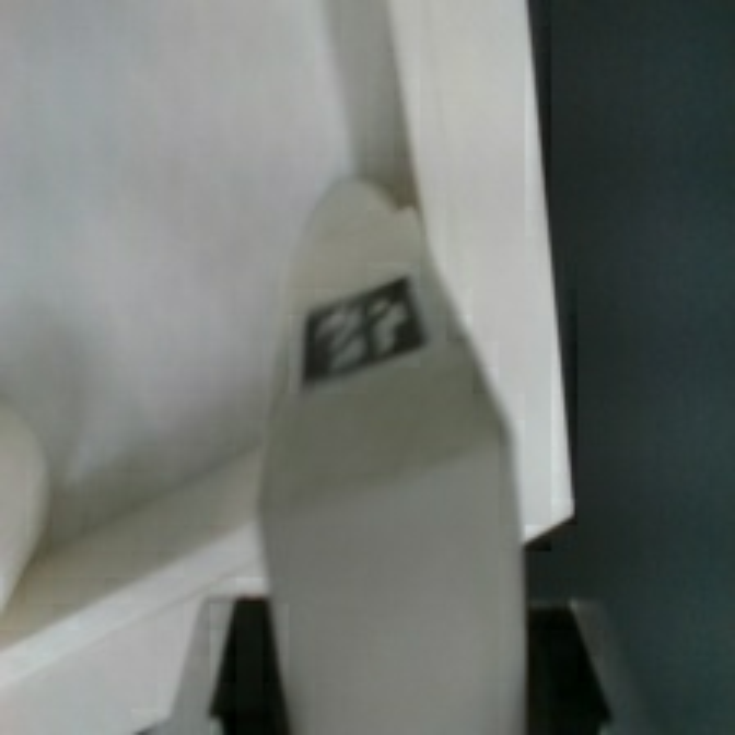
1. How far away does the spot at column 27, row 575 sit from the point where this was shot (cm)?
15.9 cm.
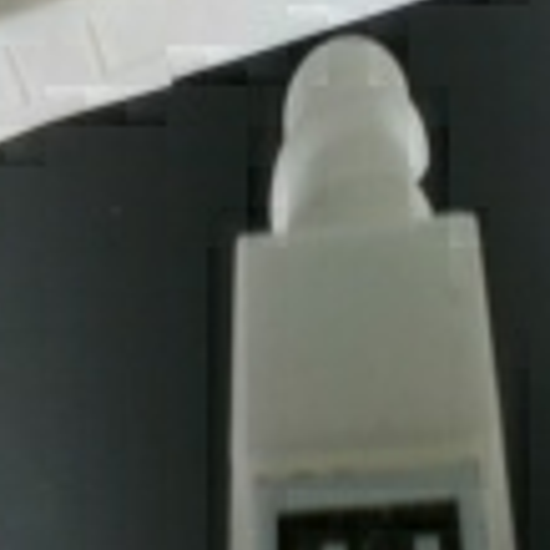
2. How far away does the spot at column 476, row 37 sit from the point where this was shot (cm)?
23.7 cm.
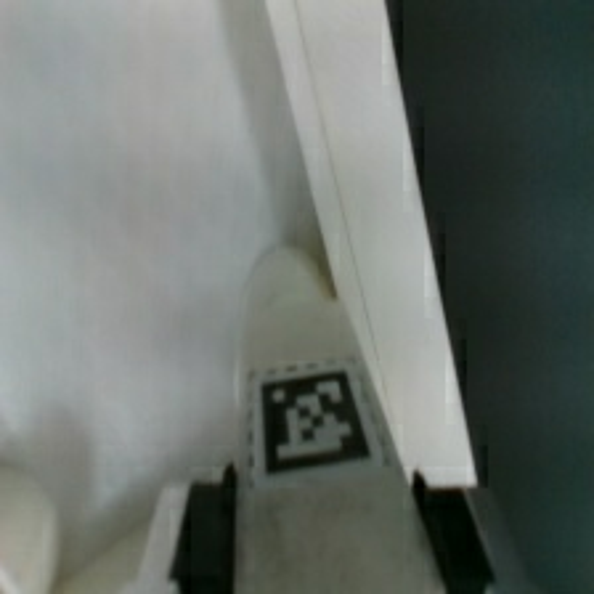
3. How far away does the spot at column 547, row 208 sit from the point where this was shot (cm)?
14.6 cm.
